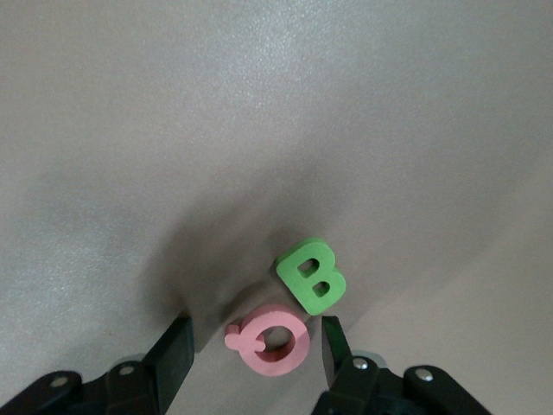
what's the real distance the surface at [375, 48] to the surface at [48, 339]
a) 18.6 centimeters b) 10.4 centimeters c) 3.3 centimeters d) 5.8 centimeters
a
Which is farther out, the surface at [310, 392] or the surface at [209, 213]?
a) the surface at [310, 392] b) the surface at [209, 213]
a
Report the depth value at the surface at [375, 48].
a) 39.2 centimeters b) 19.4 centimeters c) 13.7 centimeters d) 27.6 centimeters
c
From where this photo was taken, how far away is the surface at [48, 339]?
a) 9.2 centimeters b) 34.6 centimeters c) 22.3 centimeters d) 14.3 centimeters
d
